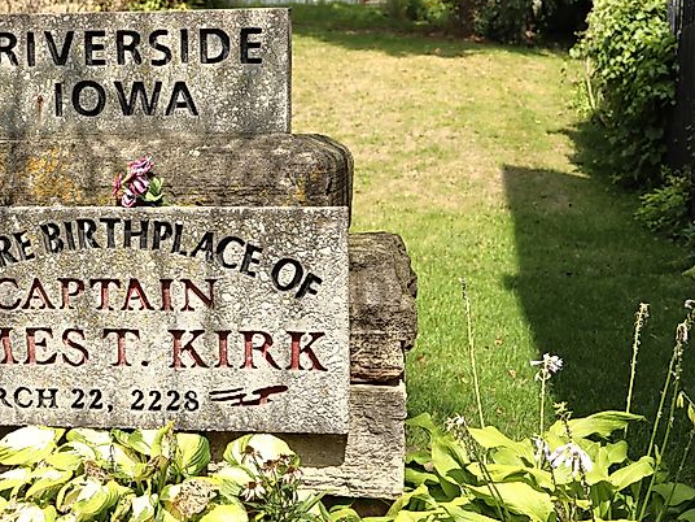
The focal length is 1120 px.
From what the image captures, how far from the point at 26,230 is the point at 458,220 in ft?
22.1

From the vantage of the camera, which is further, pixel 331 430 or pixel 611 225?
pixel 611 225

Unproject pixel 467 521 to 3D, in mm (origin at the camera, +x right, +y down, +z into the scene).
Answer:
(335, 729, 3163)

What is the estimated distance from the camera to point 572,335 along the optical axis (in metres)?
6.50

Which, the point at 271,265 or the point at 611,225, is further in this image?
the point at 611,225

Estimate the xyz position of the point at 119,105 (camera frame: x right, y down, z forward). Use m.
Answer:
(-0.74, -0.50, 3.58)

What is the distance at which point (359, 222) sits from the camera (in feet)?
32.1

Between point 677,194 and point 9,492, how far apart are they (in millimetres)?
7216

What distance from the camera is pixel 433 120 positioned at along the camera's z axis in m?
13.4

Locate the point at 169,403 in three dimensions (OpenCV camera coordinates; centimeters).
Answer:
(-56, 44, 345)

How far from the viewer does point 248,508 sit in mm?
3370

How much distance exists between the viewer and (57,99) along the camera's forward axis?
11.7 feet

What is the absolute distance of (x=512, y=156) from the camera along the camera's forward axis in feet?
39.7

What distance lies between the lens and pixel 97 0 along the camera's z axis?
13.2 m

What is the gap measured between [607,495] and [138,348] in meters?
1.48

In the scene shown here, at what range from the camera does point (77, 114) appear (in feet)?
11.8

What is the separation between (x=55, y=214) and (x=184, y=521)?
3.26ft

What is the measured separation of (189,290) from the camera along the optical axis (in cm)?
338

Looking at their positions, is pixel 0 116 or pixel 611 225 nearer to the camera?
pixel 0 116

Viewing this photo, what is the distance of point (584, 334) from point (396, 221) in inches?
137

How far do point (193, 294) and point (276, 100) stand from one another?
678 millimetres
